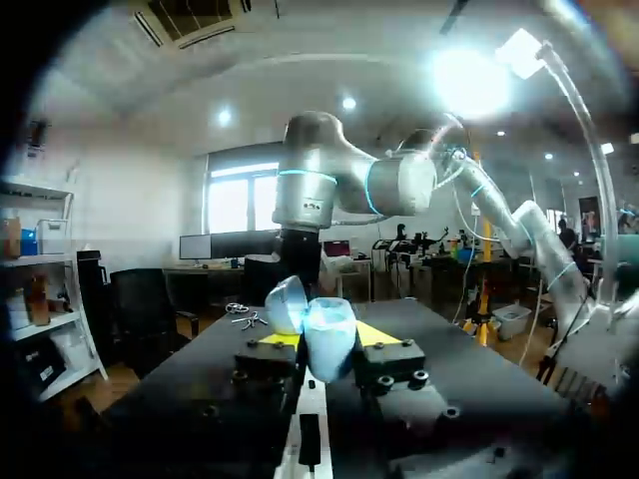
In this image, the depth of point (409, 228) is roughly 9 ft.
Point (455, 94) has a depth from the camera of 5 ft.
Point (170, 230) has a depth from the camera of 8 ft.
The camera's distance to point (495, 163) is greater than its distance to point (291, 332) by 8 ft.
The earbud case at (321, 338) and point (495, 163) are 13 ft apart.
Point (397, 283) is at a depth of 7 ft.
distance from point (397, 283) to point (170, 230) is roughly 10 ft
